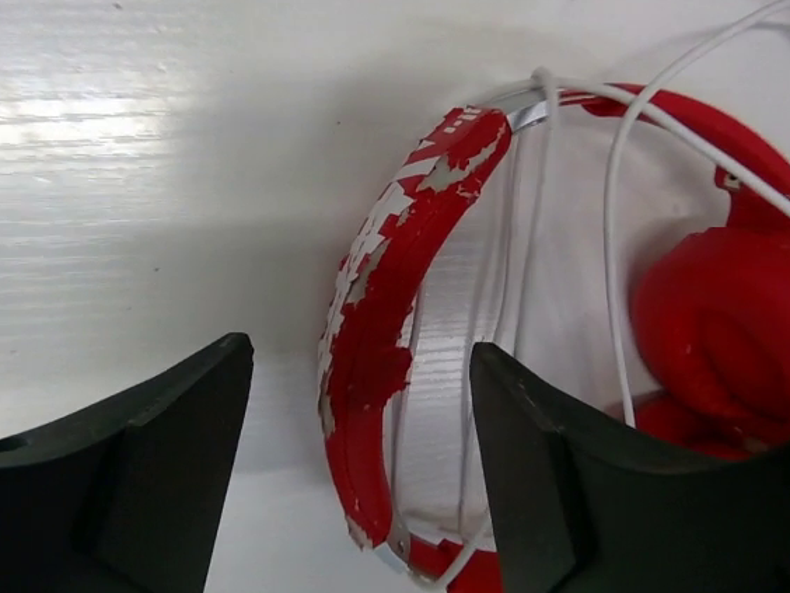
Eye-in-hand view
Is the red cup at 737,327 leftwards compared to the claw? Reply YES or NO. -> NO.
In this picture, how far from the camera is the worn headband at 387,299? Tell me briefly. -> 14.1 cm or so.
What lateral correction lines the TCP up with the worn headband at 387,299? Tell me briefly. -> Probably 0.8 cm to the right.
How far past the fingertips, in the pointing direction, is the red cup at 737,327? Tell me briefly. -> 1.6 cm from the fingertips.
